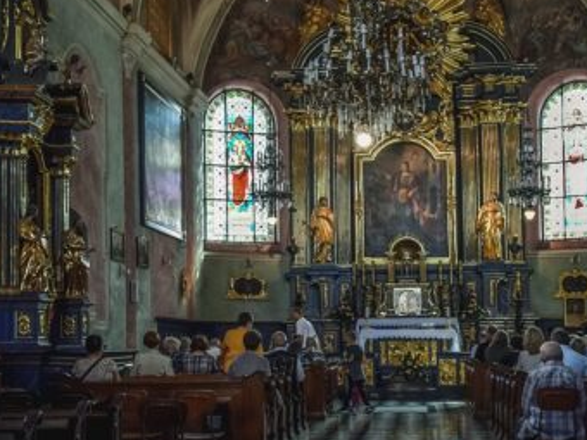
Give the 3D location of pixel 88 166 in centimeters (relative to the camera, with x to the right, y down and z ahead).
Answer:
(-297, -78, 2059)

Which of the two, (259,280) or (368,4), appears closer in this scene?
(368,4)

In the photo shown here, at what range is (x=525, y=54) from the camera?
30.1 m

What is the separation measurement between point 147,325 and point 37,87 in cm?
913

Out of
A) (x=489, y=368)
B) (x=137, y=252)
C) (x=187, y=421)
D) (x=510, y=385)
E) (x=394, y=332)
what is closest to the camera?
(x=187, y=421)

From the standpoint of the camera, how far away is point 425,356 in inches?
1124

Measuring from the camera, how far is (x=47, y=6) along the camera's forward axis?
1749cm

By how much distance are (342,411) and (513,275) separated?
22.9 ft

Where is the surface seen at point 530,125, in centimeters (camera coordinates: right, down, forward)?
(514, -205, 3006)

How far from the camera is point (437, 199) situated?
3033 cm

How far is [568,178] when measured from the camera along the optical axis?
29722 mm

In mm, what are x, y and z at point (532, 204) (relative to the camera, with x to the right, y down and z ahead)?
(4479, -284, 26057)

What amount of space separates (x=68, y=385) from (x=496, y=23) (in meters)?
18.5

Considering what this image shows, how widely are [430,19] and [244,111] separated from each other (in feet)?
23.9

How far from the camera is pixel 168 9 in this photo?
27.4 metres

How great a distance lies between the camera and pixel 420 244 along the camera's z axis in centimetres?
3014

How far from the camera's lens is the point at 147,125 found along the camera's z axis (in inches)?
970

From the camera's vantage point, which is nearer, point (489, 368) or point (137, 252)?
point (489, 368)

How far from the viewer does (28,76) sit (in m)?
16.0

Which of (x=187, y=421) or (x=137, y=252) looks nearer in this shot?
(x=187, y=421)

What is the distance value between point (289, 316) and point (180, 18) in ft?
22.1

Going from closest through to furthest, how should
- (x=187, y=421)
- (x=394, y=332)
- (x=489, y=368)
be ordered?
(x=187, y=421) < (x=489, y=368) < (x=394, y=332)

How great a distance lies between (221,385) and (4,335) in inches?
109
